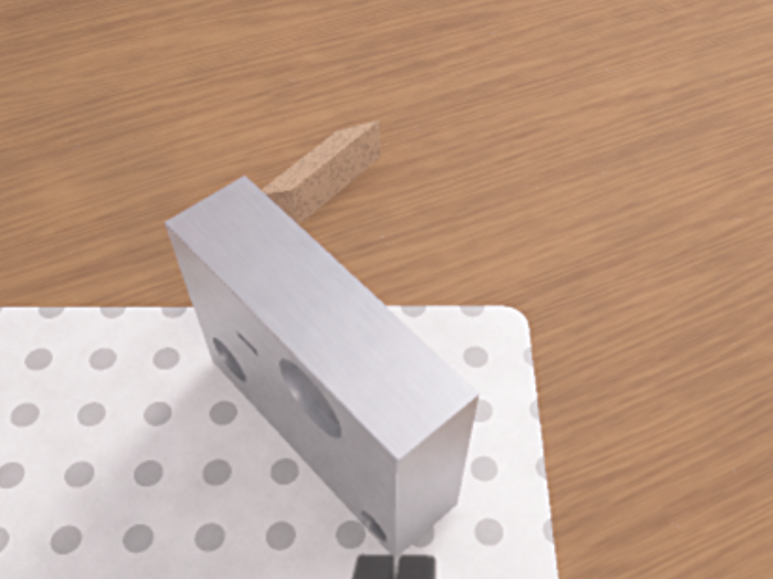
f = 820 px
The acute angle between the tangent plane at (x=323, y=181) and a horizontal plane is 89 degrees.
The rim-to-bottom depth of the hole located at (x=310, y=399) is 0.7cm.
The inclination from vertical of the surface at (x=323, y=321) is 90 degrees.
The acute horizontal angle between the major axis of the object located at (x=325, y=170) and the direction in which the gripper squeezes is 52 degrees.
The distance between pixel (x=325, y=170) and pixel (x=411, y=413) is 24.5cm.
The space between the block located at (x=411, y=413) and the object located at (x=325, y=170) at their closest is 7.3cm.
